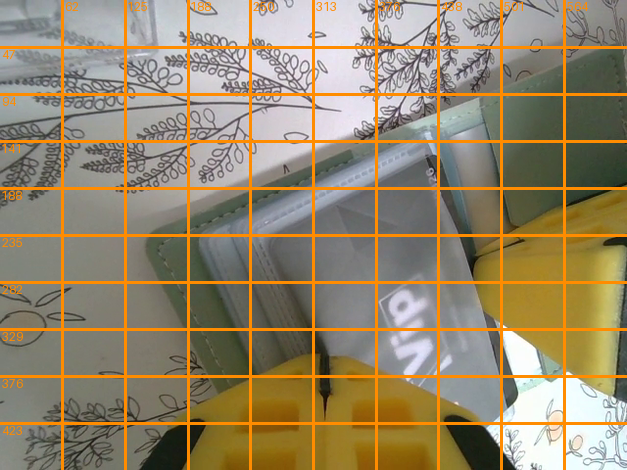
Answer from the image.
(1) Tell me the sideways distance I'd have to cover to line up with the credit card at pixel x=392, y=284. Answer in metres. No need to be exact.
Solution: 0.02 m to the right
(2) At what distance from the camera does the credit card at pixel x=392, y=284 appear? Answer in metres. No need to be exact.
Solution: About 0.10 m
